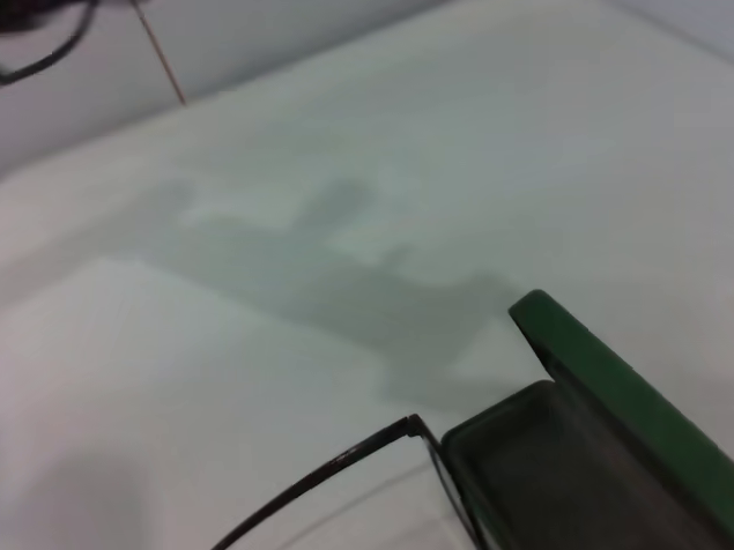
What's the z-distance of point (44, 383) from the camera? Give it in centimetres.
45cm.
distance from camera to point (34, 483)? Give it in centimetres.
39cm.
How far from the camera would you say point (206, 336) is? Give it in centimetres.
44cm.
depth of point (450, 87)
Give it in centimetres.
61cm.
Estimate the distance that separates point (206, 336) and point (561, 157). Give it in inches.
11in.
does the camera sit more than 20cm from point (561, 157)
Yes.
